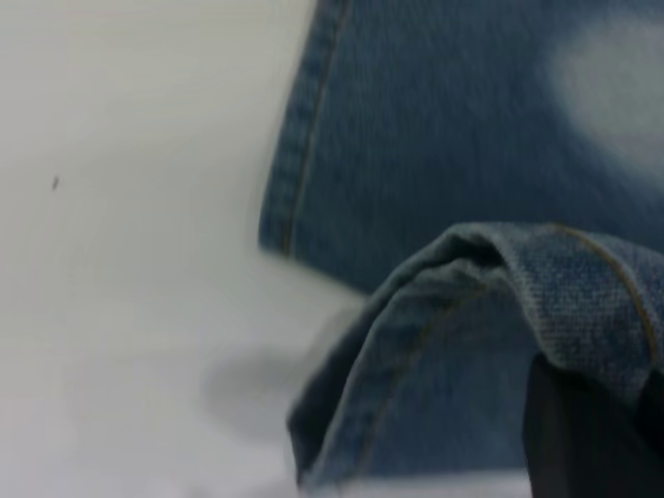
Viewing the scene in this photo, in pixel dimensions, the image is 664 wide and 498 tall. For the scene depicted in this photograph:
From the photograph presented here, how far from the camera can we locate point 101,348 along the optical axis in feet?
0.829

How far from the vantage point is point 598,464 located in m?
0.088

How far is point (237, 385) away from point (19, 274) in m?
0.103

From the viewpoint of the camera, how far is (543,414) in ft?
0.351

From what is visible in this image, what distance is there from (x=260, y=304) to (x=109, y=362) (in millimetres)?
62

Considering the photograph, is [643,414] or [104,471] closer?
[643,414]

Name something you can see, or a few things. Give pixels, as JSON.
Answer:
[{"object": "leg", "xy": [540, 281]}]

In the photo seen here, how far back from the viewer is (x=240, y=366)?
0.248 m

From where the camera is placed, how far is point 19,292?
0.857ft

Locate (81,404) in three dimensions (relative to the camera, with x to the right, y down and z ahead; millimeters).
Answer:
(-98, 57, 245)

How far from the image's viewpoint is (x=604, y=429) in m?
0.098

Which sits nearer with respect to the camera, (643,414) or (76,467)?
(643,414)

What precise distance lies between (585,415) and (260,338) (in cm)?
16.6

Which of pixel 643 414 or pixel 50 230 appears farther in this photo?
pixel 50 230

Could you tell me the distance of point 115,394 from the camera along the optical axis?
24.6 centimetres

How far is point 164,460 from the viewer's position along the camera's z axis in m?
0.238

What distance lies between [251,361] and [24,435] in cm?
8.9

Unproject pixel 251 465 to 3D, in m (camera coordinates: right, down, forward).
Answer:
(-0.032, 0.078, 0.236)
